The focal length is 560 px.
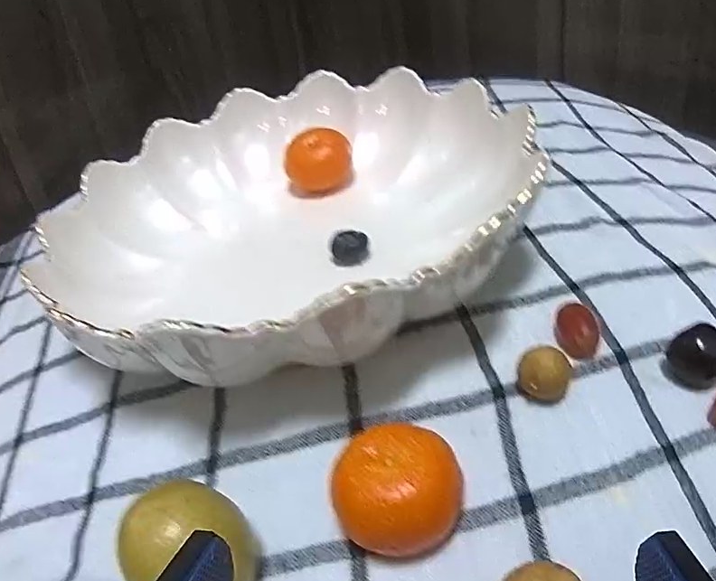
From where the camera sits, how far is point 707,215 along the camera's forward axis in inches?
11.53

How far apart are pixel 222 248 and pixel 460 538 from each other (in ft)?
0.777

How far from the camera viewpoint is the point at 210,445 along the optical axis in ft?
0.751

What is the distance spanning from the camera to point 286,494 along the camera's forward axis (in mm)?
202

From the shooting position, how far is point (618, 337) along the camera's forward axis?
9.28 inches

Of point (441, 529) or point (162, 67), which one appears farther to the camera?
point (162, 67)

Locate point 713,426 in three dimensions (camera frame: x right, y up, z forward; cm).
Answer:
(14.2, -5.0, 18.5)

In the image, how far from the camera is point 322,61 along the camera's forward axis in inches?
29.96

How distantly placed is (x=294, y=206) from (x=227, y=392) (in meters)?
0.156

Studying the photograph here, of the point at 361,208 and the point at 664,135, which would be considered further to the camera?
the point at 664,135

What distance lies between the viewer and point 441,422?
8.54 inches

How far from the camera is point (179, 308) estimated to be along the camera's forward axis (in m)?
0.300

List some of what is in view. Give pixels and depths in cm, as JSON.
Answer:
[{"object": "dimpled tangerine", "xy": [318, 160], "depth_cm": 35.8}]

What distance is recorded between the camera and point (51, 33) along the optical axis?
1.547ft

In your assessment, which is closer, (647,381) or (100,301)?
(647,381)

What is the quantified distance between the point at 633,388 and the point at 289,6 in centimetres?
71.5

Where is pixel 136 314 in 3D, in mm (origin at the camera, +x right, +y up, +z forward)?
(-123, -10, 293)

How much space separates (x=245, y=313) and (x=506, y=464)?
155 mm
